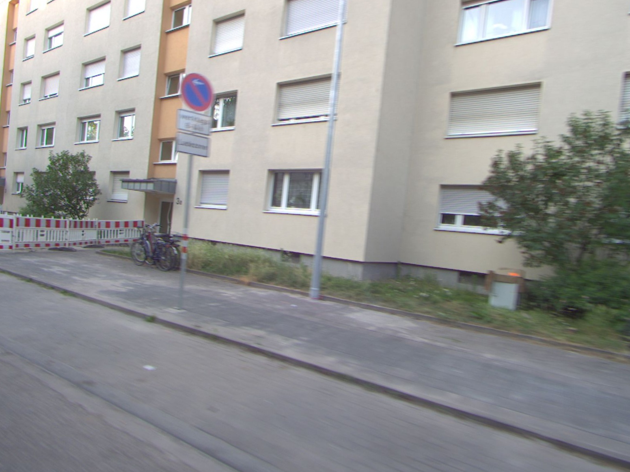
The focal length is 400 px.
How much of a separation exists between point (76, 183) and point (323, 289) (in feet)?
43.2

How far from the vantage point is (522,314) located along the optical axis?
857 cm

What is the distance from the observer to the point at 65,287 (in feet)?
24.5

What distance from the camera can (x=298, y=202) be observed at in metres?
13.2

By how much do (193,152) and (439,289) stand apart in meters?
6.86

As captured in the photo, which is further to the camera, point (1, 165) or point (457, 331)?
point (1, 165)

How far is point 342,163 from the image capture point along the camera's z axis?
1174 cm

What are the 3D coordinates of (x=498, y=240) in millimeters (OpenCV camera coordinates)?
(5257, 127, 11683)

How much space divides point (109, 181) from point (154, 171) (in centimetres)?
320

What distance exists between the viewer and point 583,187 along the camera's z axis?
8948 millimetres

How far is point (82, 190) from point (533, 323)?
58.1ft

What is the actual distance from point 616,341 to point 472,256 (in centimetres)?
532

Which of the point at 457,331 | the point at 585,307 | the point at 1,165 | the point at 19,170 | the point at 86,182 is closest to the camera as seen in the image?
the point at 457,331

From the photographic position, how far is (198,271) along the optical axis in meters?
11.0

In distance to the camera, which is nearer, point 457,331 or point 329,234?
point 457,331

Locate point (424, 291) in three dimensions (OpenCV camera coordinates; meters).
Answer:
(2.69, 1.32, 9.90)

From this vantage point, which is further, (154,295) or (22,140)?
(22,140)

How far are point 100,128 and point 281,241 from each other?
12.7 m

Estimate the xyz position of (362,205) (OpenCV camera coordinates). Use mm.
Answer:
(1334, -811, 11312)

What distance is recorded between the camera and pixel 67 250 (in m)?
13.3

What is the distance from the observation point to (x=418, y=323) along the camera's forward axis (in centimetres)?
747

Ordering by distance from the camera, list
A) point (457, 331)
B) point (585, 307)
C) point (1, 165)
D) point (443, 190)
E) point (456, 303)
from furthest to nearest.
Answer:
point (1, 165)
point (443, 190)
point (456, 303)
point (585, 307)
point (457, 331)

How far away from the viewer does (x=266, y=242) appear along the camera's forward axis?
1325 centimetres
